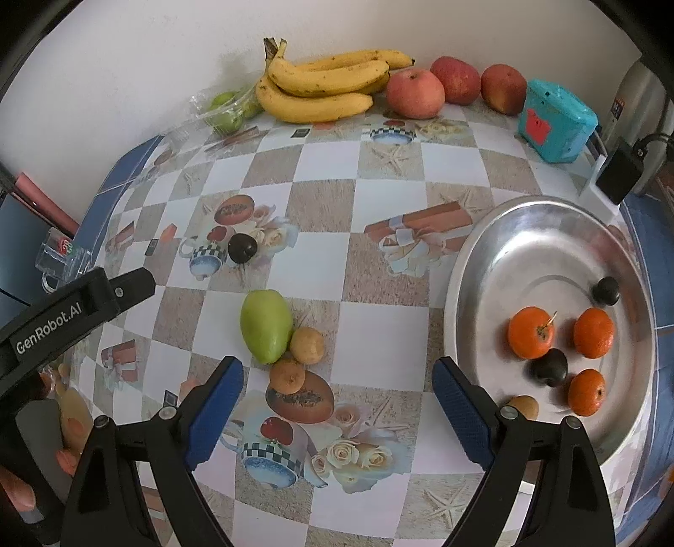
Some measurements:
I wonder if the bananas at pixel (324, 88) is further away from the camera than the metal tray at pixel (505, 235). Yes
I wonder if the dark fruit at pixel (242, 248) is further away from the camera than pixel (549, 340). Yes
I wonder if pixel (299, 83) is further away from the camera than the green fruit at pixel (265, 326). Yes
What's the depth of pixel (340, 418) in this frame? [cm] 16.5cm
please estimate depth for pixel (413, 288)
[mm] 188mm
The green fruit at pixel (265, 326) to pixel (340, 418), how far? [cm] 8.2cm
